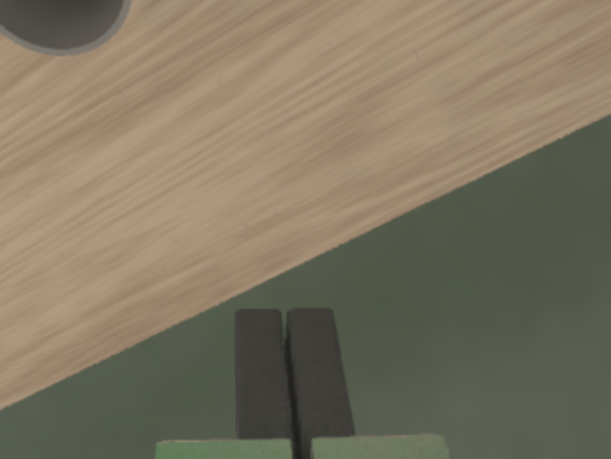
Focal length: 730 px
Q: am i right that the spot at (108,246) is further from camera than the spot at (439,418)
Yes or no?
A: No
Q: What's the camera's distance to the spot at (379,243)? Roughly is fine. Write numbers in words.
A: Ninety-five centimetres
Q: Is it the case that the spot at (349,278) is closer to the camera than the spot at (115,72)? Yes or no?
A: No
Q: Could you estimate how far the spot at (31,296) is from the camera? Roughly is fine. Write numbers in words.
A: Fifty-two centimetres
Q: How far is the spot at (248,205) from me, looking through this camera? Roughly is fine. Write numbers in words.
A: Forty-eight centimetres
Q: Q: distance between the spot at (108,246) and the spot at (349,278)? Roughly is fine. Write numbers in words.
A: Forty-eight centimetres
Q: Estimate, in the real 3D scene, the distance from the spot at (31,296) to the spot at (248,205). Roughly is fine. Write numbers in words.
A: Eighteen centimetres
